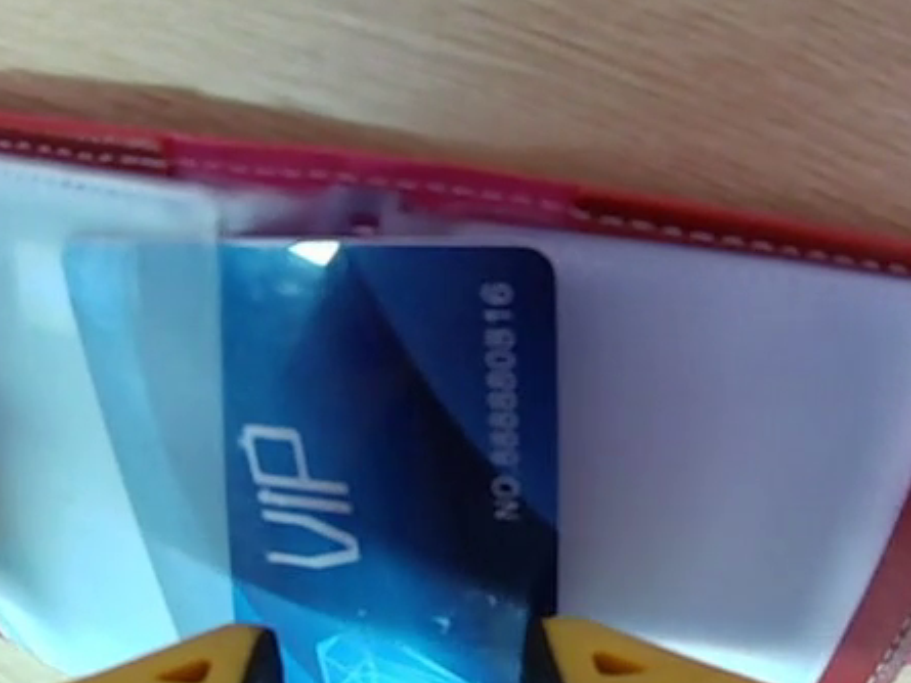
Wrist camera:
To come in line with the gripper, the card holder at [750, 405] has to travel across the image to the left.
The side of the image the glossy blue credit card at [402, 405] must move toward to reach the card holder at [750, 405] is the right.
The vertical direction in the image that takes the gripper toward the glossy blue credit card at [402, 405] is up.
